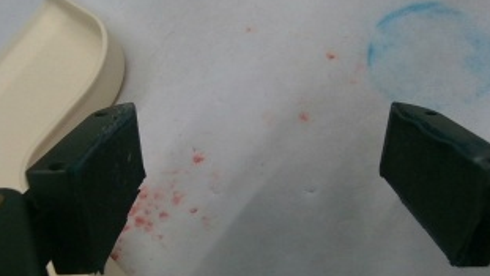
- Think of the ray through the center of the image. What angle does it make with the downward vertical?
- 29 deg.
